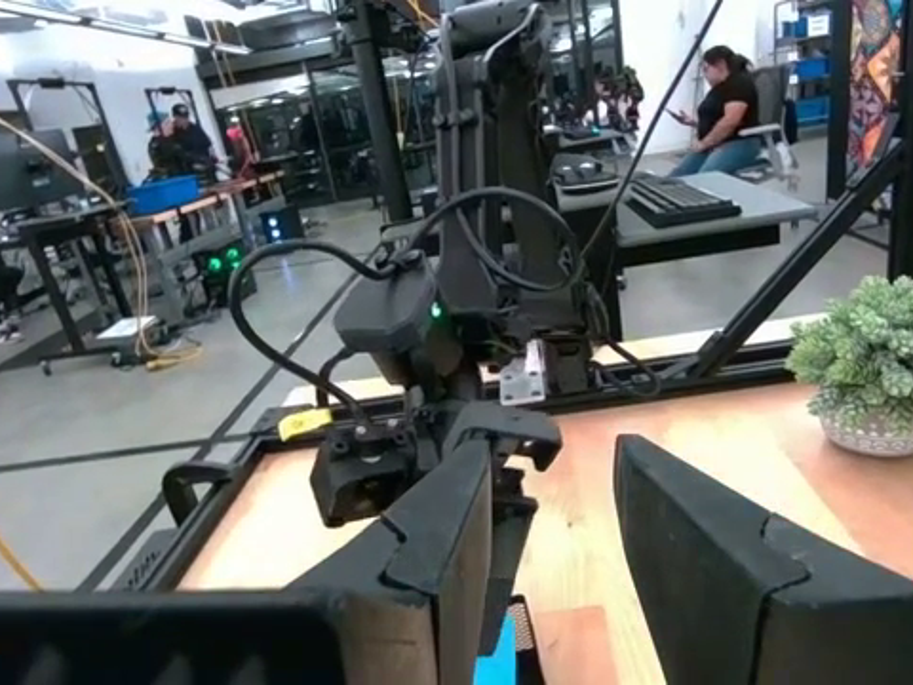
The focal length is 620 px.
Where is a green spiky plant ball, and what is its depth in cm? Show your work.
Position in the image: (896, 358)
Edges: (893, 428), (903, 278)
Apparent span = √((903 − 893)² + (428 − 278)²) = 150 px
Real span ≈ 12.1 cm
Depth = focal length × real span ÷ apparent span = 620 × 12.1 ÷ 150 = 50.0 cm
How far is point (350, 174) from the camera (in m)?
5.05
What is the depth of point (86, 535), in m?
2.11
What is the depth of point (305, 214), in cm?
506.9
